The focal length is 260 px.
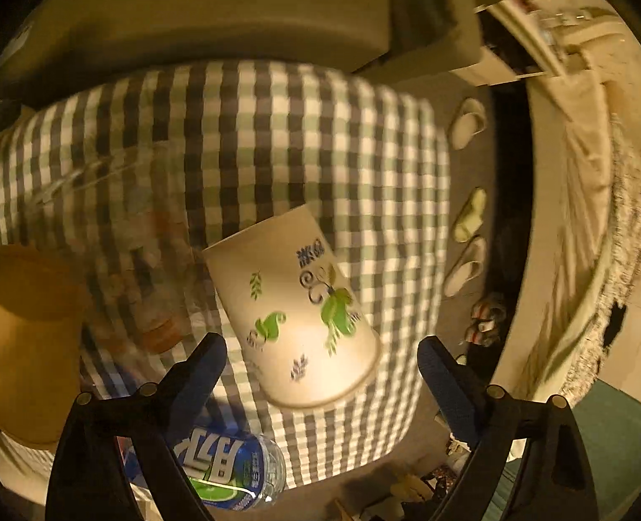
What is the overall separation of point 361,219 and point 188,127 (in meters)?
0.108

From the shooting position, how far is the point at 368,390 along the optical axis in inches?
7.46

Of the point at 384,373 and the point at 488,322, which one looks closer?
the point at 384,373

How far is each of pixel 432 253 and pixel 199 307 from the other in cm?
15.8

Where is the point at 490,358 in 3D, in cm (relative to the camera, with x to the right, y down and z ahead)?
(95.9, 55.1, 114.6)

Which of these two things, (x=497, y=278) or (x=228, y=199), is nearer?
(x=228, y=199)

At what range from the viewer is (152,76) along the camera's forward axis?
0.276 feet

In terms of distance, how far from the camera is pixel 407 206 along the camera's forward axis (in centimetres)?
16.0

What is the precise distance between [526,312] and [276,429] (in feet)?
3.478

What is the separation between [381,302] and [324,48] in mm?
478

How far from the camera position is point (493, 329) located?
40.38 inches

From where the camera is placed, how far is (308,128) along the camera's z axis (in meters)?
0.124

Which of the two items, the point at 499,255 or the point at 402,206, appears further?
the point at 499,255

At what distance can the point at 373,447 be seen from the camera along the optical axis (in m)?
0.225

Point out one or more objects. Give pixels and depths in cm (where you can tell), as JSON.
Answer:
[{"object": "checkered table", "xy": [249, 122], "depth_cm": 11.2}, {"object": "blue-labelled water bottle", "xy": [228, 465]}, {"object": "white paper cup", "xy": [295, 315], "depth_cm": 8.2}]

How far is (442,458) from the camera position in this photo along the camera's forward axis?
5.391 ft

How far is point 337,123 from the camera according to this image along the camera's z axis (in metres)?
0.129

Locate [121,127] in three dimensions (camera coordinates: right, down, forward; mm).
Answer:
(-99, -66, 86)
